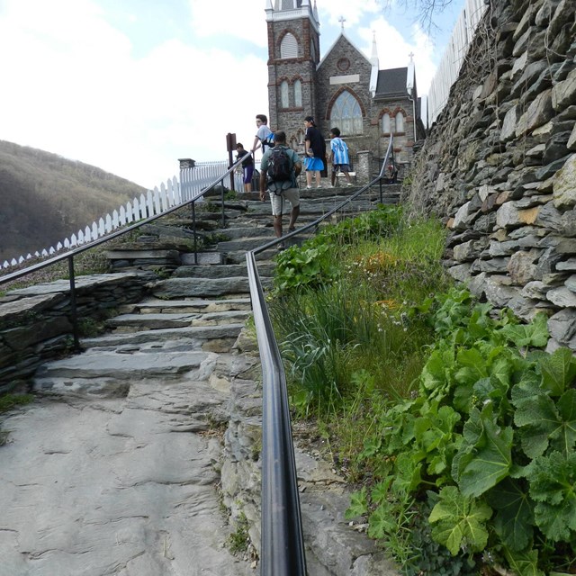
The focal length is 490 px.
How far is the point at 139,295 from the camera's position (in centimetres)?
578

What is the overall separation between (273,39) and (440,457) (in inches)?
1255

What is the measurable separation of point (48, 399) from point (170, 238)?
3.60m

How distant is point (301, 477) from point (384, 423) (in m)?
0.45

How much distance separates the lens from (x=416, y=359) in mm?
2801

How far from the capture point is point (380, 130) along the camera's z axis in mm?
28672

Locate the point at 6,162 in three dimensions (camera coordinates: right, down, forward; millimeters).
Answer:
(-13083, -5840, 23000)

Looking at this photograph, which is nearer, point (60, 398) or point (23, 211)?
point (60, 398)

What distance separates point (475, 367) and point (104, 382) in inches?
116

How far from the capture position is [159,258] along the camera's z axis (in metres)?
6.41

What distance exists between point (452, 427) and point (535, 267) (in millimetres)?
1165

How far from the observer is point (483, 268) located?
3389mm

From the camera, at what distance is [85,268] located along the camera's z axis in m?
6.38

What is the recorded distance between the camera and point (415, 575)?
1.62 metres

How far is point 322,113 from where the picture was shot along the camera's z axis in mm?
29828

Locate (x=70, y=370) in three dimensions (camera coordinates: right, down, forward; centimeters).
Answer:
(-178, 67, 404)

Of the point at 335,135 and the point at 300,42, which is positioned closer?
the point at 335,135

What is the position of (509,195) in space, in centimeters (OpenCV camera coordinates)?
(137, -57, 305)

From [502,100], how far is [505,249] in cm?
119

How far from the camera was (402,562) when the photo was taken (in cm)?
164

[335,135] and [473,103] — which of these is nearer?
[473,103]

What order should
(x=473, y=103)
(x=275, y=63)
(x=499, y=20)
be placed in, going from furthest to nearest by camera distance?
1. (x=275, y=63)
2. (x=473, y=103)
3. (x=499, y=20)

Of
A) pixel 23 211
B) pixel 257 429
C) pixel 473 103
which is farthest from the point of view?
pixel 23 211
